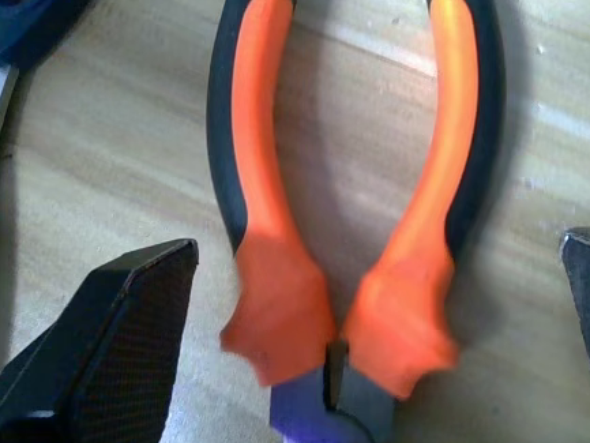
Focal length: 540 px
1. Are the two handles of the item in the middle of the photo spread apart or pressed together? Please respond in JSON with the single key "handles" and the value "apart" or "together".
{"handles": "apart"}
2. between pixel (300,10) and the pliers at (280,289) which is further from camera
pixel (300,10)
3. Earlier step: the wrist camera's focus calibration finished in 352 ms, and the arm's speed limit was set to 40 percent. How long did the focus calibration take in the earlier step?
The focus calibration took 352 ms.
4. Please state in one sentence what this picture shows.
The picture shows a close view of a pair of pliers with orange and black handles lying on a light wood-grain surface, with dark gripper fingers at either side.
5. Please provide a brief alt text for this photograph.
Orange and black pliers between gripper fingers
